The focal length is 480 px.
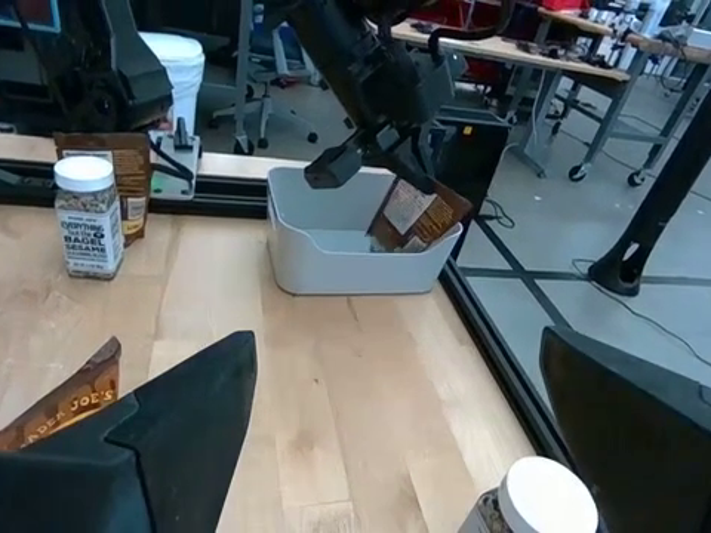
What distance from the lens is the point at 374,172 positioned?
574 mm

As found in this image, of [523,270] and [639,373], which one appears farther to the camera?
[523,270]

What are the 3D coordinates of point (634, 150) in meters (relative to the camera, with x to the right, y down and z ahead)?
(2.268, -0.946, 3.902)

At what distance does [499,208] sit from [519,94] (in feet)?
4.793

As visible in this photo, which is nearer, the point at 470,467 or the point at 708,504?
the point at 708,504

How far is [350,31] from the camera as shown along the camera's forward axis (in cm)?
38.7

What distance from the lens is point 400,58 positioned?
383 mm

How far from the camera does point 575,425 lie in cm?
8.9

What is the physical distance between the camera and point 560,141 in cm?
421.5

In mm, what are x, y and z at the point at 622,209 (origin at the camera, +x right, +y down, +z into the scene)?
(1801, -385, 3240)

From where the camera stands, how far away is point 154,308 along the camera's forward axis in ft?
1.416

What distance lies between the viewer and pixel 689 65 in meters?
3.842

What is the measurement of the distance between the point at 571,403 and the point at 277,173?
47.7cm

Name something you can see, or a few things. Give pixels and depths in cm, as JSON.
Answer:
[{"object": "dark brown sachet", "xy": [414, 218], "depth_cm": 52.1}]

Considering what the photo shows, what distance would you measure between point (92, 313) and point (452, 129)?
2155mm

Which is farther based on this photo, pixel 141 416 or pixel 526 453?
pixel 526 453

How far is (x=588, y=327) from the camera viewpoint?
203.2cm

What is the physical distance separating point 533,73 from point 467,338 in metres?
3.919
